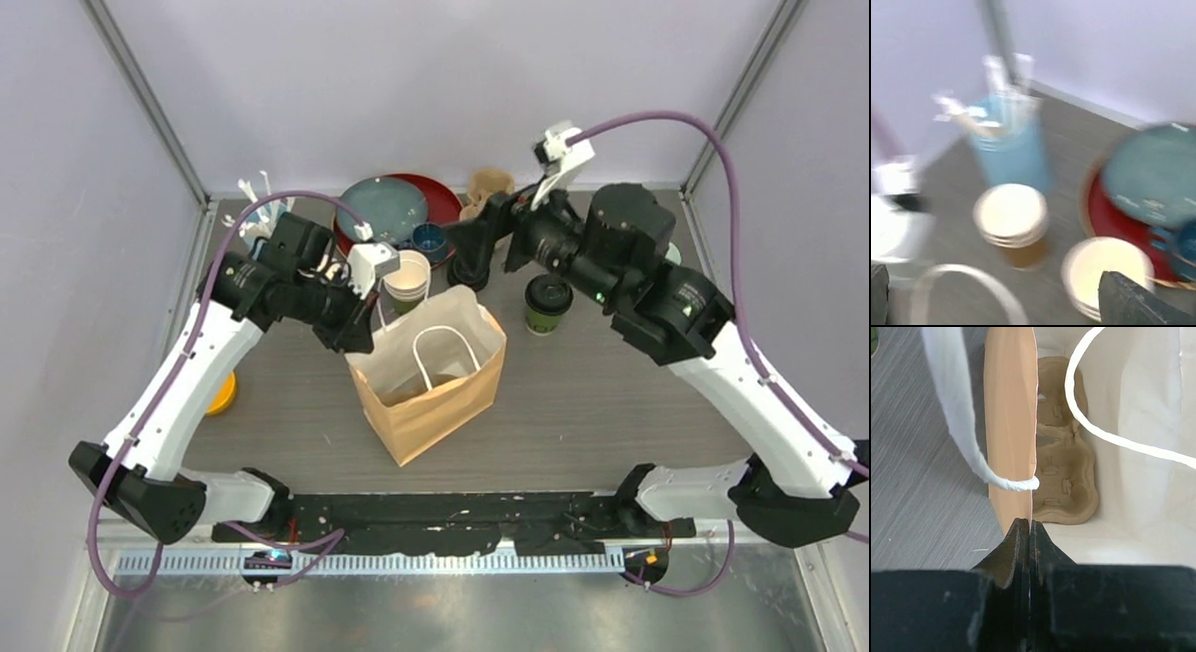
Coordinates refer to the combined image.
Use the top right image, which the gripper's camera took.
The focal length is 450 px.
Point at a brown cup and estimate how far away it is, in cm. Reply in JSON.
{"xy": [1015, 228], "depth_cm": 59.1}
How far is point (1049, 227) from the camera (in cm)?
72.2
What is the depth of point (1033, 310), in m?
0.643
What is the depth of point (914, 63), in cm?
82.4
